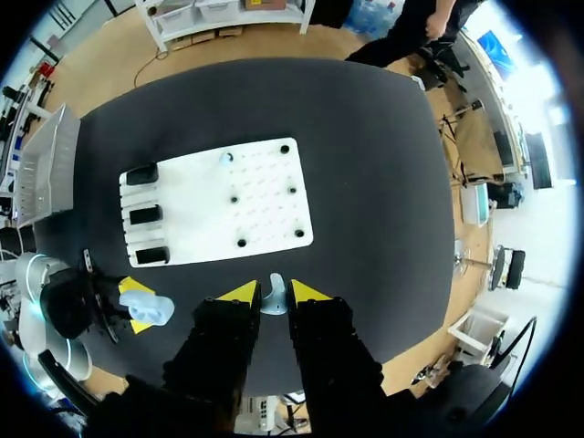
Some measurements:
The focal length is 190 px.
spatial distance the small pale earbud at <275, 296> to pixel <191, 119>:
28.6 cm
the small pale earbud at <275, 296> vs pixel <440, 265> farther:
Pixel <440, 265>
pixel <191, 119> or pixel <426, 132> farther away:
Pixel <426, 132>
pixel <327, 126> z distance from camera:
27.6 cm
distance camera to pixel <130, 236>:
23.9 cm
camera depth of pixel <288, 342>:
27.2 cm
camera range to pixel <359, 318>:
28.4 cm
